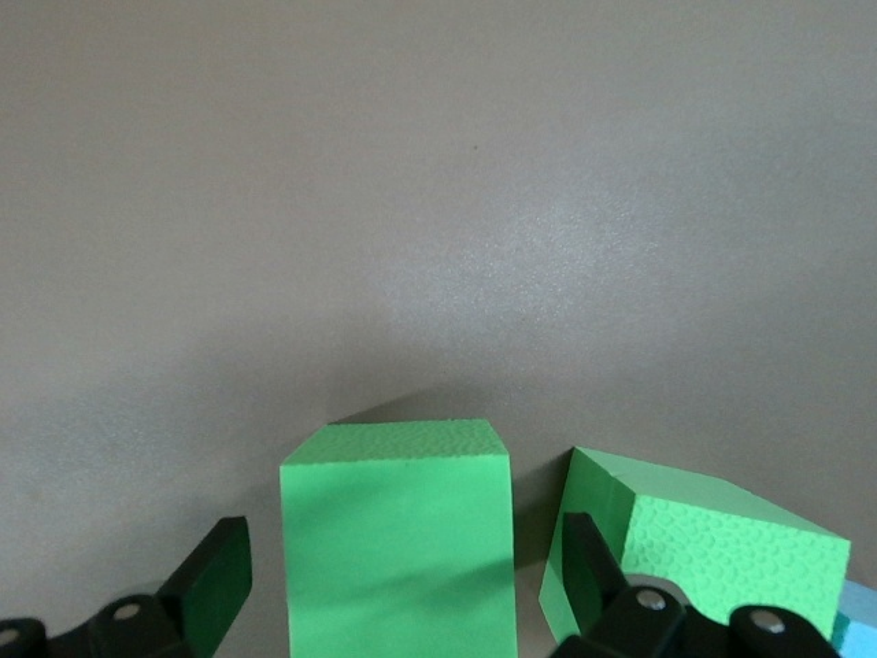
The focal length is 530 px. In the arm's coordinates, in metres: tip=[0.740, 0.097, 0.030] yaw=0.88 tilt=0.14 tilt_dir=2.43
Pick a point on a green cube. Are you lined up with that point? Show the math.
Green cube: at (398, 507)
Spot straight below the gripper: (406, 524)
Gap right in the image ≈ -0.001 m
Gap up in the image ≈ 0.015 m
Image right, in the arm's axes = (cos(yaw), sin(yaw)) = (cos(0.88), sin(0.88)) = (0.637, 0.771)
Image up, in the arm's axes = (-sin(yaw), cos(yaw)) = (-0.771, 0.637)
Move = gap right * image right + gap up * image up = -0.001 * (0.637, 0.771) + 0.015 * (-0.771, 0.637) = (-0.012, 0.009) m
Goal = tip + move = (0.740, 0.097) + (-0.012, 0.009) = (0.728, 0.106) m
Distance to move = sqrt((-0.012)^2 + 0.009^2) = 0.015 m
Lined up (within 0.02 m)? 0.015 < 0.02, so yes
